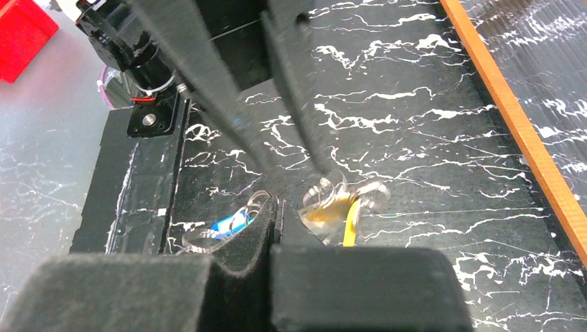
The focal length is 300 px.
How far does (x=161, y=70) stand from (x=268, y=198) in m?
0.248

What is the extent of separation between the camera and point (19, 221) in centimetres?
39.9

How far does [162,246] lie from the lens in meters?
0.357

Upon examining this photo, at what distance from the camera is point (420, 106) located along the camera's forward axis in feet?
1.253

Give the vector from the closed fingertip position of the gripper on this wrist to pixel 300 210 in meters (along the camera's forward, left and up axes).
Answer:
(0.194, -0.015, -0.030)

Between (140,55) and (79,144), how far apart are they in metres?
0.171

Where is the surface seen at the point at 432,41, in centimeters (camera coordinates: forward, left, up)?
(42.5, -19.8, 18.2)

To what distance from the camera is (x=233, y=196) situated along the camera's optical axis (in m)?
0.366

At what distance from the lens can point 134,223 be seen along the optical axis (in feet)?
1.222

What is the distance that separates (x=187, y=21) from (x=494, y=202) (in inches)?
13.24

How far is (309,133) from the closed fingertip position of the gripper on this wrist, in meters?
0.040

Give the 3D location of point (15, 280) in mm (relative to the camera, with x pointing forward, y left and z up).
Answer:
(361, 338, -135)

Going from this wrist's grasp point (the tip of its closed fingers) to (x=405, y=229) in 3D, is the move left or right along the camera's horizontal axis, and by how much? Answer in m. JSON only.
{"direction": "right", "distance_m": 0.126}

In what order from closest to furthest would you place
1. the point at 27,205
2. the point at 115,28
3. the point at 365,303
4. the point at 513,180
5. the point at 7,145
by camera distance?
the point at 365,303, the point at 513,180, the point at 115,28, the point at 27,205, the point at 7,145

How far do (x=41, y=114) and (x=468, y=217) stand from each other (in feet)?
2.091

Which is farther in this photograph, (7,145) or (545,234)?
(7,145)

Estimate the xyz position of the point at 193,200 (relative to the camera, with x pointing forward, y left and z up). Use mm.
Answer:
(372, 125, -39)

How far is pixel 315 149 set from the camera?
0.160 m

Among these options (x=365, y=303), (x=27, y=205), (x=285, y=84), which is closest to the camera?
(x=365, y=303)

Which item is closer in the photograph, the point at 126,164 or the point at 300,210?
the point at 300,210

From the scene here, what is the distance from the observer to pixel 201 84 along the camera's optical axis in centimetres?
13.6

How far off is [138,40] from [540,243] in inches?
19.79

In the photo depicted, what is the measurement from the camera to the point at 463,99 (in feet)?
1.236

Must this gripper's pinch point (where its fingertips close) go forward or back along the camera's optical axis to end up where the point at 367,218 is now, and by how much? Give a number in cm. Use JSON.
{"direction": "forward", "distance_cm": 18.1}

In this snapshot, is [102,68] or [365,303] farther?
[102,68]

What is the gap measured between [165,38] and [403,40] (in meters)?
0.402

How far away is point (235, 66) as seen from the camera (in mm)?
175
